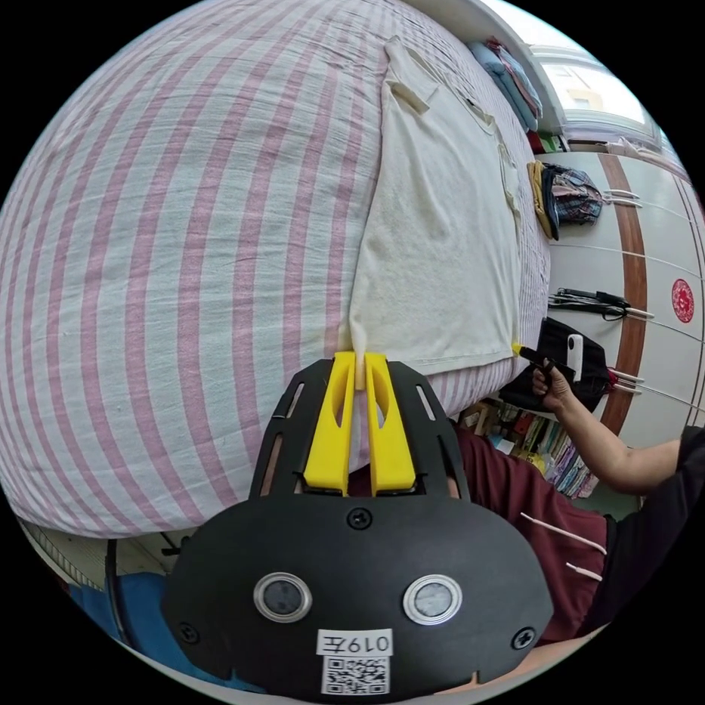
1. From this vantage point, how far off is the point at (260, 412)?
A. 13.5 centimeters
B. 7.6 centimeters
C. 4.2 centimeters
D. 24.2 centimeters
A. 13.5 centimeters
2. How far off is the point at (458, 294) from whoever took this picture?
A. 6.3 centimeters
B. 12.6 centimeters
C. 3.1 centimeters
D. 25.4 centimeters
D. 25.4 centimeters
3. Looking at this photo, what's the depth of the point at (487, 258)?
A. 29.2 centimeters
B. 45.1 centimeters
A. 29.2 centimeters
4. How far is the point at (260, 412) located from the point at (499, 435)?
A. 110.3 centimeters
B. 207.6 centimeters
B. 207.6 centimeters
